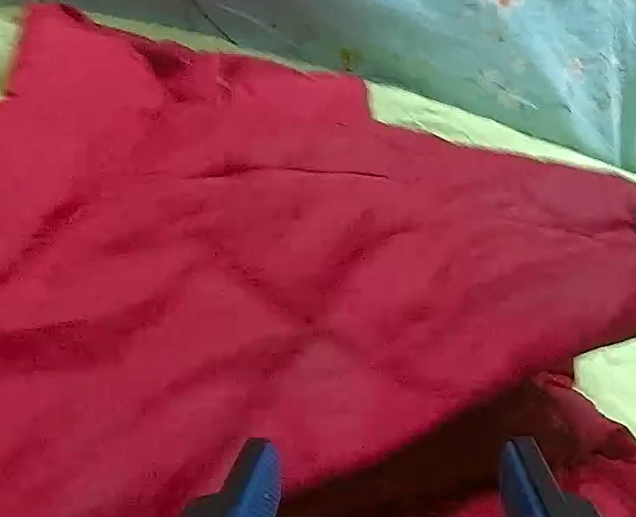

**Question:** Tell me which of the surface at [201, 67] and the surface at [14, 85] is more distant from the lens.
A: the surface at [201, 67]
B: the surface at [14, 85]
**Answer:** A

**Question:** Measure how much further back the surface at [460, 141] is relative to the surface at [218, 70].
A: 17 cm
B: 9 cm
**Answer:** A

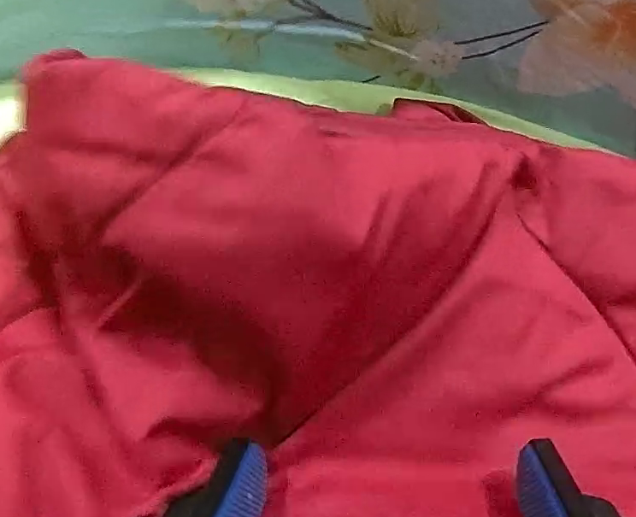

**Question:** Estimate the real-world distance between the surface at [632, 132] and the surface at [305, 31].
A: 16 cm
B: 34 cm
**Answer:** A

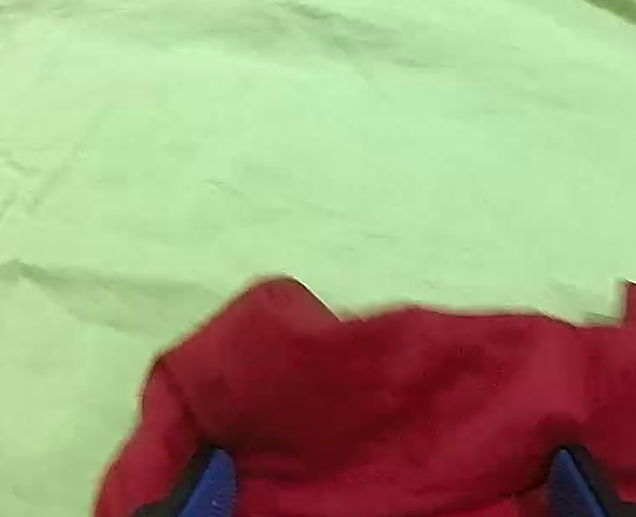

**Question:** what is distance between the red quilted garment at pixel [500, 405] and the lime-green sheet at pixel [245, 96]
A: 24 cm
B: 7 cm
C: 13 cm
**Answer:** C

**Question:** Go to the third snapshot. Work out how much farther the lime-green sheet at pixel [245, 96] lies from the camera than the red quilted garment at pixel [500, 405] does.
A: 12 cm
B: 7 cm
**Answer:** B

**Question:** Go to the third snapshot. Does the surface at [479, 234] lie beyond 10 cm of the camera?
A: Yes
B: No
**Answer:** A

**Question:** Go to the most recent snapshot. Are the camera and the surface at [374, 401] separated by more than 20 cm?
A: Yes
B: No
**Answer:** B

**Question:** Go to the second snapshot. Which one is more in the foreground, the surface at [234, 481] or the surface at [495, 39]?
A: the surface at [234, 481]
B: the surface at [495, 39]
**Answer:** A

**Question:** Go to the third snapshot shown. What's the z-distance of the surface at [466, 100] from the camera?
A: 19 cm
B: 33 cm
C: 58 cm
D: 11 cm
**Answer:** A

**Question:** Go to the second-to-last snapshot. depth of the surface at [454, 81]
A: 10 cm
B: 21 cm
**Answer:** B

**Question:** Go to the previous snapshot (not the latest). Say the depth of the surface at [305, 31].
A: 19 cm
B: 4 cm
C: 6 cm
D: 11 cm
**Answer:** A

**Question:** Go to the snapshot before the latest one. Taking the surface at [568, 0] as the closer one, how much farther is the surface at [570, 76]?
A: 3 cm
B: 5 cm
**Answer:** A

